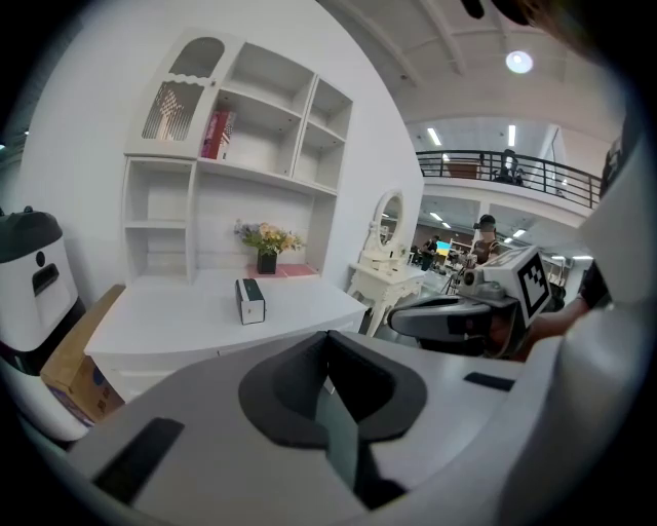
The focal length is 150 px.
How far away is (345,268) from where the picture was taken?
1463 millimetres

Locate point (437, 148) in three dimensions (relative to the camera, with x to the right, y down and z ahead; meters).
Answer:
(3.290, -3.305, 3.430)

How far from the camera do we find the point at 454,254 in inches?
154.22

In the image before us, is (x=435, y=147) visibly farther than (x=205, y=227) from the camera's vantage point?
Yes

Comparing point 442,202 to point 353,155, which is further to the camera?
point 442,202

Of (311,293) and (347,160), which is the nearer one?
(311,293)

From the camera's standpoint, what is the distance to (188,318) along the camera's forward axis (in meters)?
0.368

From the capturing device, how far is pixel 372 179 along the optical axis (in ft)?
4.353

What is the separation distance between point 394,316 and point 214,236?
92.7 centimetres

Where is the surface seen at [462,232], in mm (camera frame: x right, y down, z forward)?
(4295, -851, 3965)

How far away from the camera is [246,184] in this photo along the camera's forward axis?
2.491 feet

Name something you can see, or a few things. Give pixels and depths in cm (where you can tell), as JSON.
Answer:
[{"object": "white shelf", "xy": [257, 144], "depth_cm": 70.2}, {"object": "red book", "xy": [210, 132]}, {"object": "pack", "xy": [248, 301], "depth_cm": 42.6}]

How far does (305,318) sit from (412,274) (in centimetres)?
138.0

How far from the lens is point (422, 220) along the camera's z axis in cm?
454.4

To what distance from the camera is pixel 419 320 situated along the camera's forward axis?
0.128 m

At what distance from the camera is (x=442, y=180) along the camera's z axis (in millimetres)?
3182

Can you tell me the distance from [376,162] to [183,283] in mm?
1686

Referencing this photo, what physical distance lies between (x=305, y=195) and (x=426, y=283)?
12.981ft
